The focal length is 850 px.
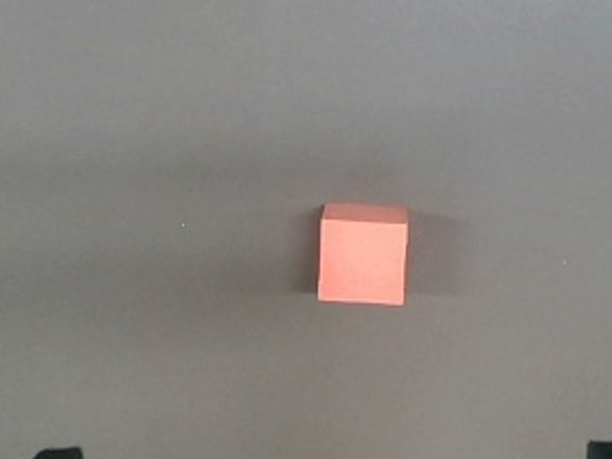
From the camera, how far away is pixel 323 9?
0.626 metres

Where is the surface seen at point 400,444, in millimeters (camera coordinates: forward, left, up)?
(705, -78, -174)

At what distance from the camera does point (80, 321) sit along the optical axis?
2.307ft

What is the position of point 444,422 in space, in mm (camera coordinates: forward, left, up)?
(697, -113, -156)

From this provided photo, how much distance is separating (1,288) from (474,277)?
37.4 cm

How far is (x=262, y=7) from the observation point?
2.067 ft

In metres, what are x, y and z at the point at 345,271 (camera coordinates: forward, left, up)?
(0.613, -0.029, -0.029)

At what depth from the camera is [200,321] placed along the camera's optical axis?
0.694 metres

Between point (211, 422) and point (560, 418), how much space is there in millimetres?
283

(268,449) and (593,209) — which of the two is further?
(268,449)

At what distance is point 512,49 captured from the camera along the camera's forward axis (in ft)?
2.035

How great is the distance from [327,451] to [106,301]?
0.705 ft

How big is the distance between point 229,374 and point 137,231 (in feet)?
0.446

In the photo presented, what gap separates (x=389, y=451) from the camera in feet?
2.321

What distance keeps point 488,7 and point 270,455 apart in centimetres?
39.8

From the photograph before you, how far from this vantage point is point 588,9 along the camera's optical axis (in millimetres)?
608

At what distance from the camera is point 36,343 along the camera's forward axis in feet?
2.333

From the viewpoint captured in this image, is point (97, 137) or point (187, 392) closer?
point (97, 137)

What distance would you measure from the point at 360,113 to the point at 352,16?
73 millimetres

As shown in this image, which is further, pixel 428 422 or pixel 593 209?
pixel 428 422

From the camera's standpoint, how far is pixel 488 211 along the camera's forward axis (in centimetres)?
65.2
